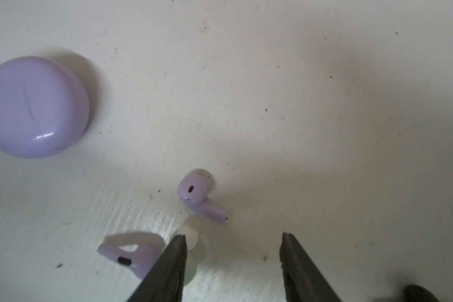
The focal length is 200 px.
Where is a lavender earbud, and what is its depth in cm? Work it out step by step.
Pixel: (192, 189)
Opposite edges: (185, 177), (212, 218)
Size in pixels = sqrt((212 - 185)**2 + (218 - 177)**2) = 49 px
True size ~ 2.7 cm
Distance = focal length * true size / size in pixels = 200 * 2.7 / 49 = 11.0 cm
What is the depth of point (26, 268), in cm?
11.2
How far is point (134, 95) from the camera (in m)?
0.119
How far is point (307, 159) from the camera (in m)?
0.123
